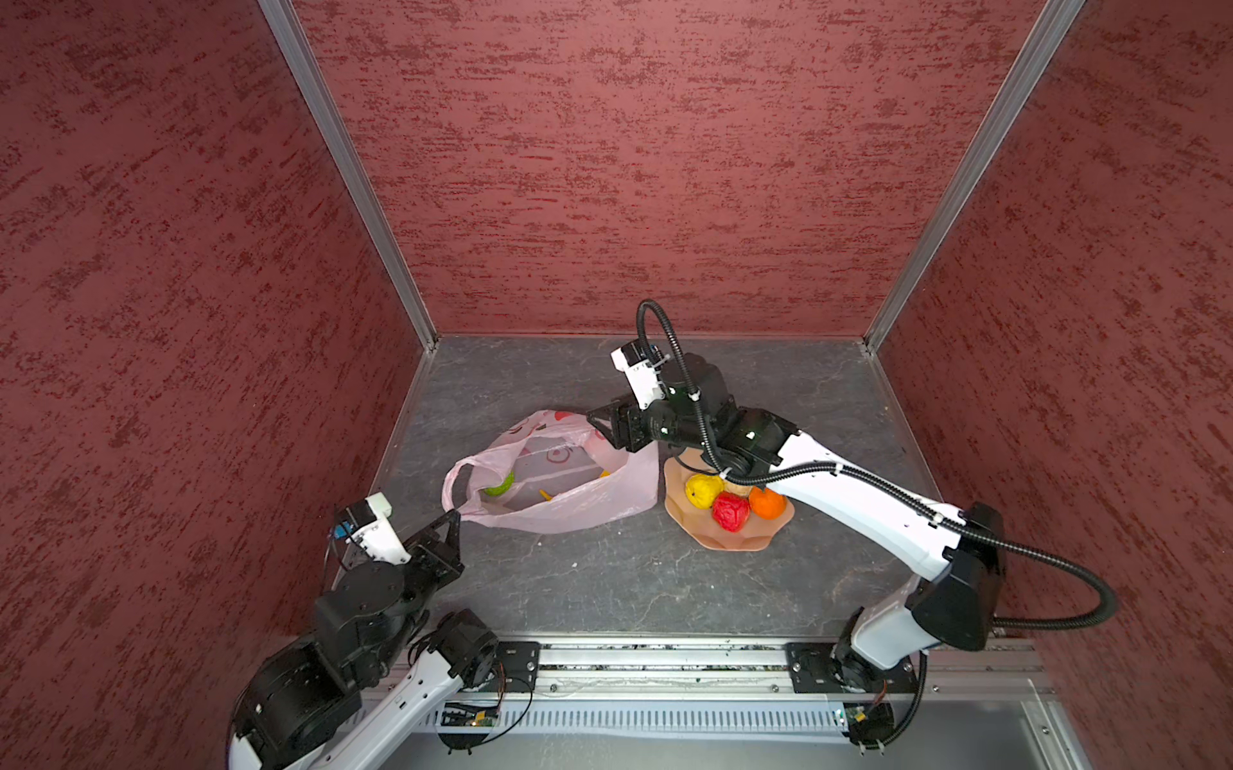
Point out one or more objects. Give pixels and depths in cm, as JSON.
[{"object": "white slotted cable duct", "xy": [630, 721], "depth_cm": 71.5}]
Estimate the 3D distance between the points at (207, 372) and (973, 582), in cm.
90.3
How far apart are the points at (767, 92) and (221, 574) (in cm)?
112.0
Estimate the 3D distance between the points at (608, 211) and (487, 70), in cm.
32.3
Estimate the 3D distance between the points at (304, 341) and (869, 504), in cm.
89.3
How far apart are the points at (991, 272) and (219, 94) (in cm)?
127.6
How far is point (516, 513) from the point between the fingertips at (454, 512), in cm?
10.3
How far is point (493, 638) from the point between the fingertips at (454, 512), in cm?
19.9
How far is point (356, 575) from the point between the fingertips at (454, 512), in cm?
20.0
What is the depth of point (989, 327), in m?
0.88
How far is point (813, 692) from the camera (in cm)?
73.3
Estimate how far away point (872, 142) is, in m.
0.88
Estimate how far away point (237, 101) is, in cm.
66.0
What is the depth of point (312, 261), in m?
0.82
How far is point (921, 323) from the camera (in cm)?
108.1
